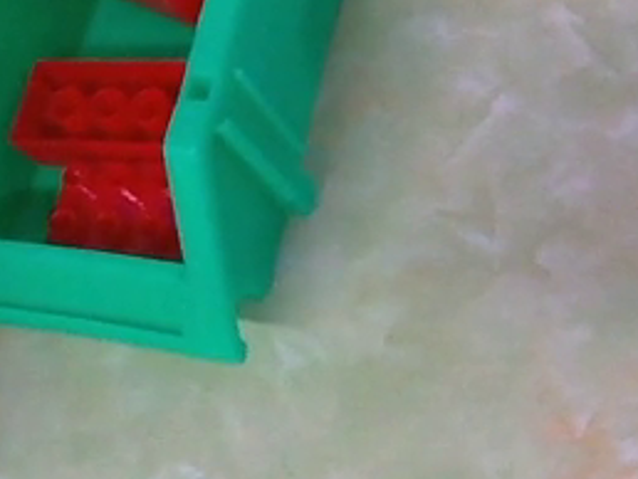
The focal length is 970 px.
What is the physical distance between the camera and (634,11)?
0.290 m

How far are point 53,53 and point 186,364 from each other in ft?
0.414

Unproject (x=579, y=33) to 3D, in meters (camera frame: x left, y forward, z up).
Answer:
(-0.082, 0.294, 0.065)

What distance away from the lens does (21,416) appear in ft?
1.046

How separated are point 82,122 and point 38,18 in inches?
1.77

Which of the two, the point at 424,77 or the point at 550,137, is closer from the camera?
the point at 550,137

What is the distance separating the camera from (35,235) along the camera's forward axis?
1.101ft

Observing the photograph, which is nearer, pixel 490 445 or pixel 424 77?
pixel 490 445

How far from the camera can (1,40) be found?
1.065 ft

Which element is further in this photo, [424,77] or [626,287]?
[424,77]

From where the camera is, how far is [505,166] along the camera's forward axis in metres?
0.288

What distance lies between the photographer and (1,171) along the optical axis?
1.090ft

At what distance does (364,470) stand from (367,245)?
0.218ft

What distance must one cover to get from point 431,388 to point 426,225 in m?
0.049

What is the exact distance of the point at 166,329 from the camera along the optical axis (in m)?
0.271

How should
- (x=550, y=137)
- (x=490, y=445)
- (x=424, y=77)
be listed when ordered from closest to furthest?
(x=490, y=445) < (x=550, y=137) < (x=424, y=77)

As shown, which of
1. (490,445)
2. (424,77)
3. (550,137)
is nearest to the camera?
(490,445)

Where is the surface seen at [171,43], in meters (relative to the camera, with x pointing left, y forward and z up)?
(0.053, 0.348, 0.071)

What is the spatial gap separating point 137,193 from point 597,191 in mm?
140

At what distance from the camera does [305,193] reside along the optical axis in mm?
294

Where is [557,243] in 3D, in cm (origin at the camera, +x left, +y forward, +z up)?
(-6.9, 27.4, -0.1)

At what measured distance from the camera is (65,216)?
1.014ft

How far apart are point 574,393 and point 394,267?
65 millimetres
